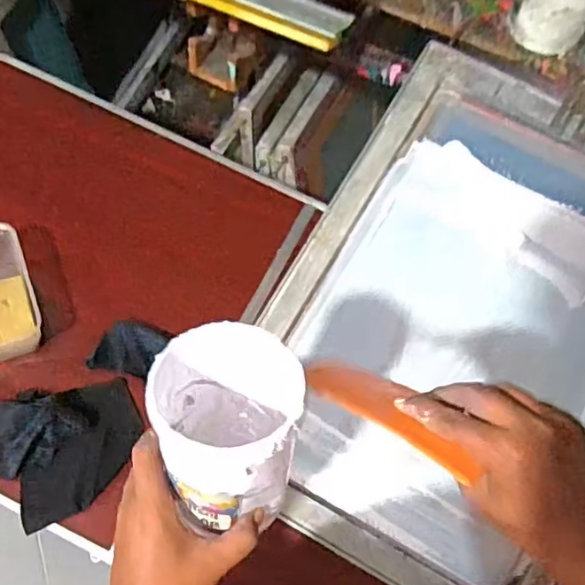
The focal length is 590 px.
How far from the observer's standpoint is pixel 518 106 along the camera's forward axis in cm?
92.6

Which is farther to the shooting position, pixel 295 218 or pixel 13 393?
pixel 295 218

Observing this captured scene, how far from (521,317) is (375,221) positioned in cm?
23.1

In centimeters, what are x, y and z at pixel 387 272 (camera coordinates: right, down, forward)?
(12.2, -1.6, 83.6)

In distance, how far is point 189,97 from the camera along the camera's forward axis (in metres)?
1.76

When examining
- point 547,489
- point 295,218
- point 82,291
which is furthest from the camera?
point 295,218

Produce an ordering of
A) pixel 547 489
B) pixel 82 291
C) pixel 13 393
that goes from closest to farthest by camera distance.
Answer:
pixel 547 489 → pixel 13 393 → pixel 82 291

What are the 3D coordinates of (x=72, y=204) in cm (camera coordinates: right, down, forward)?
(-31.5, -11.7, 86.2)

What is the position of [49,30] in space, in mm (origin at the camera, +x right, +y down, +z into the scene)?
(-525, -533, 1375)

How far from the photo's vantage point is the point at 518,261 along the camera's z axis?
85.8 cm

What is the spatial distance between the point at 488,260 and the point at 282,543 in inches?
18.48

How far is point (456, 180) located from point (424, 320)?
0.666ft

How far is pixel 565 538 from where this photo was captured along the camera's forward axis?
35.3cm

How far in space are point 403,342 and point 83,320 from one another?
430mm

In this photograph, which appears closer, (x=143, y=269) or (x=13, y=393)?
(x=13, y=393)

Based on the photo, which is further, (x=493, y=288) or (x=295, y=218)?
(x=295, y=218)

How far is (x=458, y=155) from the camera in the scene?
0.91 meters

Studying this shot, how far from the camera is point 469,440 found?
1.166 feet

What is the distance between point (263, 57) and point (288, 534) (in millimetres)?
773

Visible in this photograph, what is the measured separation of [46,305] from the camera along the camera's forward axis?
0.78 meters

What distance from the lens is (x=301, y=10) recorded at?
83.6cm

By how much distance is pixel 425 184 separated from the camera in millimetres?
891

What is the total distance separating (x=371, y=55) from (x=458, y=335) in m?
0.43
